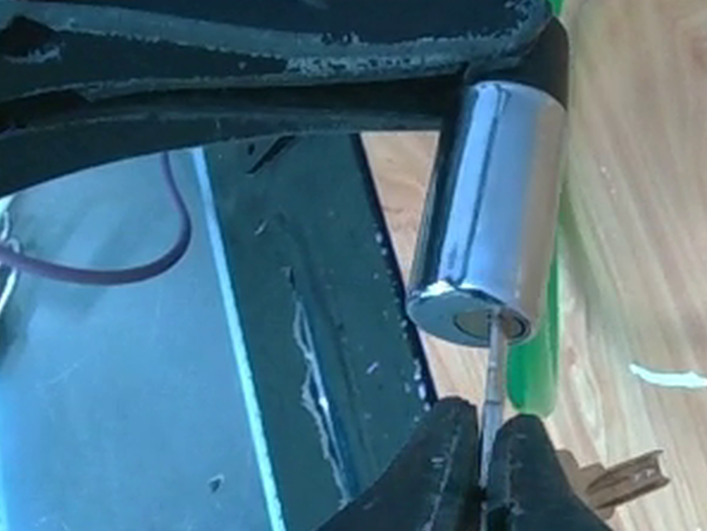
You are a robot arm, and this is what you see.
1. depth of the spot at pixel (84, 96)
17cm
2. Estimate how far from the lens the spot at pixel (693, 175) is.
34cm
3. farther from camera: the spot at pixel (472, 498) than the spot at pixel (270, 529)? (yes/no)
no
4. How much further away from here is the spot at pixel (243, 317) than the spot at pixel (572, 229)?
18cm
5. I'd like the distance from the camera to the spot at pixel (60, 134).
18cm
6. Say how far the spot at pixel (472, 498) is from the spot at pixel (243, 317).
46cm
